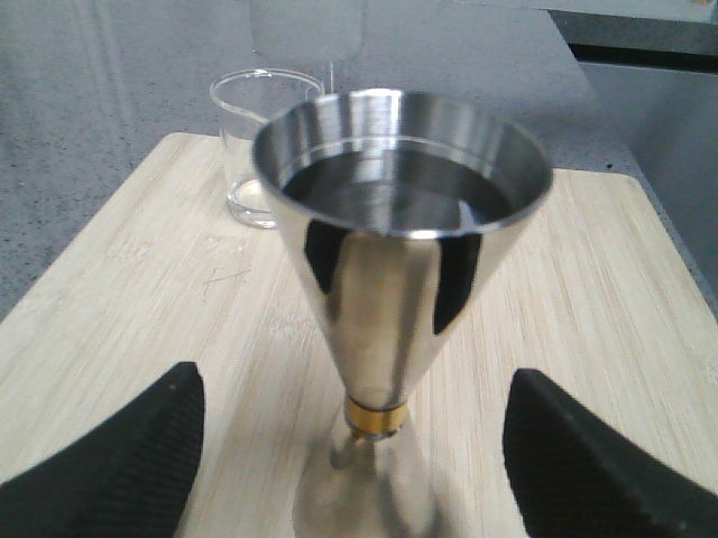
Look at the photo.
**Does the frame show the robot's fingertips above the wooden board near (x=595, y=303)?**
no

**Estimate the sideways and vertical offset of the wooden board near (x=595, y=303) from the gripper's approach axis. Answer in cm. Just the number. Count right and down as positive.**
(10.1, 3.3)

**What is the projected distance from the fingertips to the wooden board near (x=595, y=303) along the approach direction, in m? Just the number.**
0.112

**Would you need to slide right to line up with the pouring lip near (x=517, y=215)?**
yes

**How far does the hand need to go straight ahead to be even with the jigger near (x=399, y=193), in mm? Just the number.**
7

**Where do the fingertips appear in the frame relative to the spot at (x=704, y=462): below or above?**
above

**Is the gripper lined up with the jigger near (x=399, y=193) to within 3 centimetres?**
no

